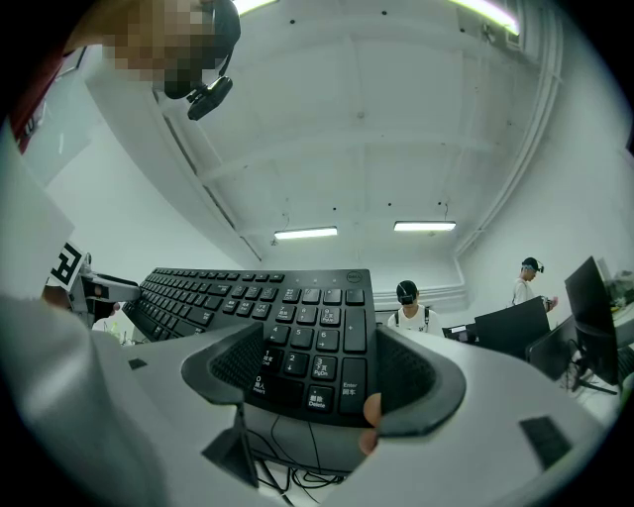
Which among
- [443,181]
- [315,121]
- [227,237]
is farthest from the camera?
[227,237]

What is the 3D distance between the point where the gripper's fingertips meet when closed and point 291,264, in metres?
4.123

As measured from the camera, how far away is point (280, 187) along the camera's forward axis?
105.08 inches

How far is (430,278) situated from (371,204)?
2.278m

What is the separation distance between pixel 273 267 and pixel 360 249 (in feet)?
8.136

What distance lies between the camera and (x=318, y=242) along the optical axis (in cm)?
386.8

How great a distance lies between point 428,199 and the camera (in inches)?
99.25

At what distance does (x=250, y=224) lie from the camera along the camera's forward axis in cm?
351.4

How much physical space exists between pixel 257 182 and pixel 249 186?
8.27 inches

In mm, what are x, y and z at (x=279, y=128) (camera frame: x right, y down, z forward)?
(-554, -1797, 1777)

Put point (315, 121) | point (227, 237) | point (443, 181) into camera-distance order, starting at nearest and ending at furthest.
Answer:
1. point (315, 121)
2. point (443, 181)
3. point (227, 237)

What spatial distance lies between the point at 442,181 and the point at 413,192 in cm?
59.9

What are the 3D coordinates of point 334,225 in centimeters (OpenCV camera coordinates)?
(35.9, -58.7, 326.0)

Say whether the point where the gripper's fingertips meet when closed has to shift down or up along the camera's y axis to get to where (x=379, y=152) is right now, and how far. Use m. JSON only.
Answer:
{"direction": "up", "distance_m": 1.592}

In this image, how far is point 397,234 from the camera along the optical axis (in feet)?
10.705

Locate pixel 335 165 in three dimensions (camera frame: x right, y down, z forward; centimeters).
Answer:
(28.4, -141.6, 225.8)

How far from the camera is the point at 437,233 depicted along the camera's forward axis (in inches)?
119.91

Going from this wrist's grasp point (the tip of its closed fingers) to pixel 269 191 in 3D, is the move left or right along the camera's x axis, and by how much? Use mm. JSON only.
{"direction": "left", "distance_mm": 936}

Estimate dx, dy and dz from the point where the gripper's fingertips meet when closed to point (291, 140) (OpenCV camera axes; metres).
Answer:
(-0.374, -1.673, 1.754)

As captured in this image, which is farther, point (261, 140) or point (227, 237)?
point (227, 237)

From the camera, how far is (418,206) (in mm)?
2686

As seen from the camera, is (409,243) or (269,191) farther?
(409,243)

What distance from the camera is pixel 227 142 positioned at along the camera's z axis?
1901 mm

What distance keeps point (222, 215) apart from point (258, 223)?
0.858 m

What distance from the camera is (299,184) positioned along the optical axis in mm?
2602

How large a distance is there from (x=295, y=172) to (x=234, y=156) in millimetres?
1119

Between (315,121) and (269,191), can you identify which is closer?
(315,121)
